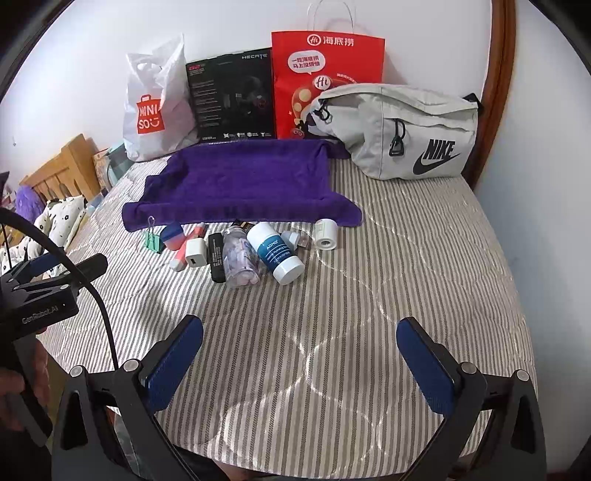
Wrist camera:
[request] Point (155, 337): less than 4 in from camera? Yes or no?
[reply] no
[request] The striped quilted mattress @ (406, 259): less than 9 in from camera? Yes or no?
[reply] no
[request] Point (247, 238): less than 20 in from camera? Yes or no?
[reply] yes
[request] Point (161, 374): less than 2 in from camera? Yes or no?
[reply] no
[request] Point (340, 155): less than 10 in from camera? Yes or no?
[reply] no
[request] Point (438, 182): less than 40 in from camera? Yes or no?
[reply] yes
